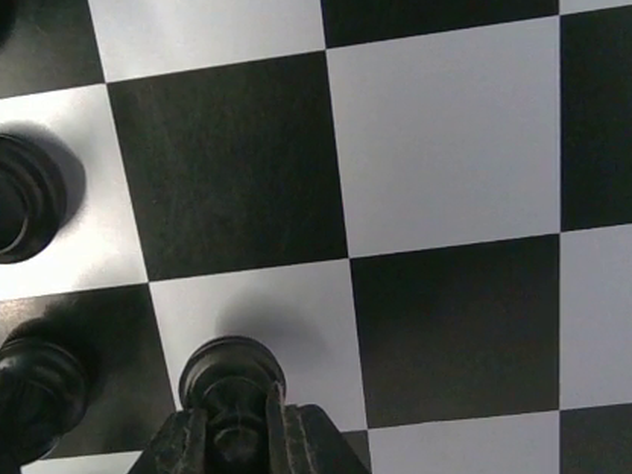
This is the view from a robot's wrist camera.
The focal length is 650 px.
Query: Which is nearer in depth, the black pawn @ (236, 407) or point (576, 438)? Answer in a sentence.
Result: The black pawn @ (236, 407) is closer.
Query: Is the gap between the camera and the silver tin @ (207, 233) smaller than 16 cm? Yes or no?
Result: The camera can't see the silver tin from here.
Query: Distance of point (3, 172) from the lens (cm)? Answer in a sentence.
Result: I'd say 8.6 cm.
